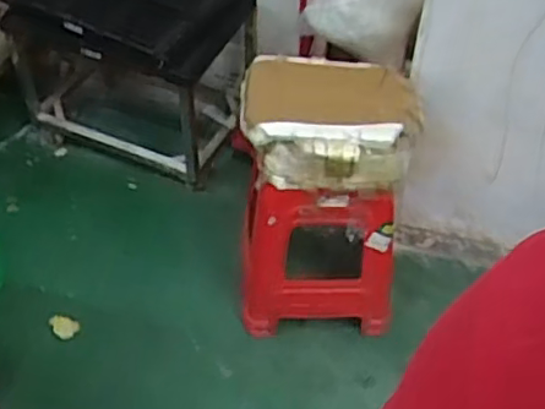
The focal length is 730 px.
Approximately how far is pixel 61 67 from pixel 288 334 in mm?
898

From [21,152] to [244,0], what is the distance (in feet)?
2.348

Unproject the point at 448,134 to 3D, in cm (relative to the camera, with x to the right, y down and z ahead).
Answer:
(36.7, -14.7, 151.4)

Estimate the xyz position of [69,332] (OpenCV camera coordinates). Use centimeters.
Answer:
(-48.9, 30.8, 174.3)

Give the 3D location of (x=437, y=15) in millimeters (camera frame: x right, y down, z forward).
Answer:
(355, -406, 1560)

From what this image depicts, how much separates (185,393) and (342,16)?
0.931m

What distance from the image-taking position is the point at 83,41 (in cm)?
184.7

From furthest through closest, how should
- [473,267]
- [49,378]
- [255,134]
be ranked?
[473,267]
[49,378]
[255,134]

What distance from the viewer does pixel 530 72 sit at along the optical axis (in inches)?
55.54

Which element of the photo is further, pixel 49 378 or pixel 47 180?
pixel 47 180

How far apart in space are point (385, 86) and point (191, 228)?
0.694 meters

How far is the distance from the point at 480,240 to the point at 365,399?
0.493 metres

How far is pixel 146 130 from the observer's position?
6.343 feet

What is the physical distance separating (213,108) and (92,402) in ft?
2.633

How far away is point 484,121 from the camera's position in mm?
1482

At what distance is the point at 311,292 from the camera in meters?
1.655

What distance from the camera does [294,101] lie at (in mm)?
1400

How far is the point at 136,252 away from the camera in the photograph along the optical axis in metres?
1.858

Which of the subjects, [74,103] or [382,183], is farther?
[74,103]

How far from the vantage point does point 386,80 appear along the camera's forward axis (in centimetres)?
143.6

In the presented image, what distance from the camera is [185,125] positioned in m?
1.958

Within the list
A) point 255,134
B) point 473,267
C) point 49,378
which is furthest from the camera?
point 473,267

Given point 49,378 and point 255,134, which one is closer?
point 255,134
